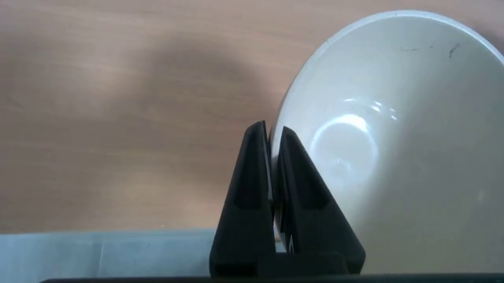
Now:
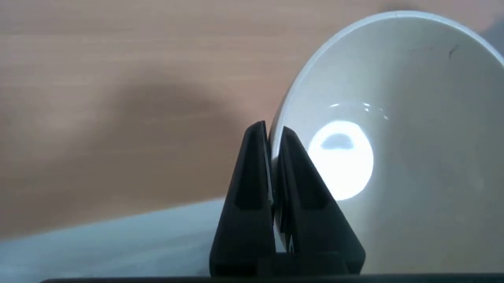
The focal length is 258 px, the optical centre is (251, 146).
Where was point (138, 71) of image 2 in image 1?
[191, 68]
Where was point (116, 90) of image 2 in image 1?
[163, 87]
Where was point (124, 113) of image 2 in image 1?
[169, 117]
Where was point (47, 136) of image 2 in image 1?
[84, 131]
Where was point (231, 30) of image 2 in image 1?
[298, 34]
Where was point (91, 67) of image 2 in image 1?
[141, 56]
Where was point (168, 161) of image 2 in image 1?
[209, 181]
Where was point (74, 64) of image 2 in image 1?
[123, 51]
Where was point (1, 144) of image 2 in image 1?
[36, 133]
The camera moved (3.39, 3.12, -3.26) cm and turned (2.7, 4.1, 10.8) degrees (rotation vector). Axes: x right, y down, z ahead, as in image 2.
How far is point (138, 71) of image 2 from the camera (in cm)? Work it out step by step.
Same point in image 1: (191, 68)
Lens distortion: small
With the camera's turn undone = (191, 68) rotated by (-2.7, -4.1, -10.8) degrees = (159, 94)
Disparity in y = 94 - 71 = 23 px
Pixels from centre = 94 - 146 = -52 px
Depth = (focal length * move down - pixels from centre * move ahead) / disparity = (258 * 3.12 - (-52) * (-3.26)) / 23 = (804.96 - 169.52) / 23 = 635.44 / 23 = 27.6 cm
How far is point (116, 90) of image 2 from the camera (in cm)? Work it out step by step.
Same point in image 1: (163, 87)
Lens distortion: small
With the camera's turn undone = (163, 87) rotated by (-2.7, -4.1, -10.8) degrees = (134, 118)
Disparity in y = 118 - 90 = 28 px
Pixels from centre = 118 - 146 = -28 px
Depth = (focal length * move down - pixels from centre * move ahead) / disparity = (258 * 3.12 - (-28) * (-3.26)) / 28 = (804.96 - 91.28) / 28 = 713.68 / 28 = 25.5 cm
